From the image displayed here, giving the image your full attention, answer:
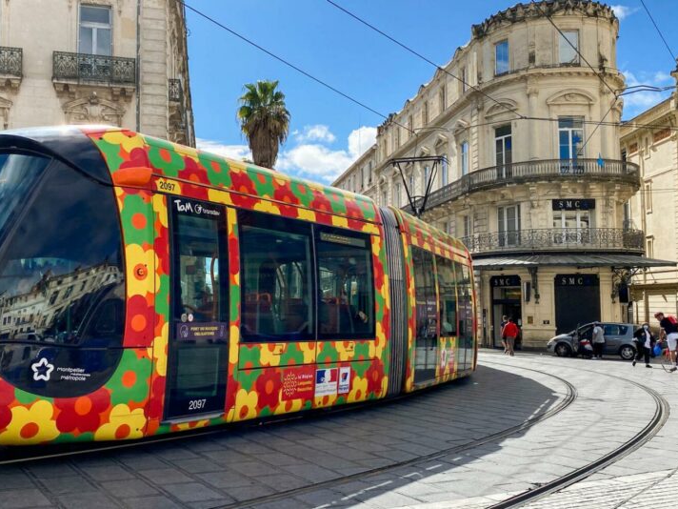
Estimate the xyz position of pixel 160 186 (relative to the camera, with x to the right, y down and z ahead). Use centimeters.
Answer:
(-165, -63, 650)

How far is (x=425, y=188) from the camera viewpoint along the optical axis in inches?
1773

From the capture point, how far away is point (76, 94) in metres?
20.2

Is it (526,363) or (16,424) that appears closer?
(16,424)

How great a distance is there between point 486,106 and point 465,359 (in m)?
24.9

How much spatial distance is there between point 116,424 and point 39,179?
7.03 feet

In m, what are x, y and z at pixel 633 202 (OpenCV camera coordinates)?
(19.05, -3.37, 48.34)

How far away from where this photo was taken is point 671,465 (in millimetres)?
6916

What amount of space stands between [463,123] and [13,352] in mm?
34985

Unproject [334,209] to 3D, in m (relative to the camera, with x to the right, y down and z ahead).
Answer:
(-0.06, -0.57, 9.11)

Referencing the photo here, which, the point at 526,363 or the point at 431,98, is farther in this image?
the point at 431,98

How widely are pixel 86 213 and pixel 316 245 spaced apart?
3.24 metres

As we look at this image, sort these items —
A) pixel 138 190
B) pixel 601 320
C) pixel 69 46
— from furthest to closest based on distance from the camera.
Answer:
pixel 601 320, pixel 69 46, pixel 138 190

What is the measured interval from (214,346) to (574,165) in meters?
30.2

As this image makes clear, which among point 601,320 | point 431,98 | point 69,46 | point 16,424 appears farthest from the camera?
point 431,98

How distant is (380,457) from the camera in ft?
22.6

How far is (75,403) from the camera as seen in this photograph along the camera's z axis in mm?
5590

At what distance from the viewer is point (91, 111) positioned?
20289mm

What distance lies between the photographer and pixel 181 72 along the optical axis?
3287 cm

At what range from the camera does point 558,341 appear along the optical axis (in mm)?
29574

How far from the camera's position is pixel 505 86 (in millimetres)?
35245

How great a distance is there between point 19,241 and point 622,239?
32.5m

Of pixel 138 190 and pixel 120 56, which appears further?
pixel 120 56
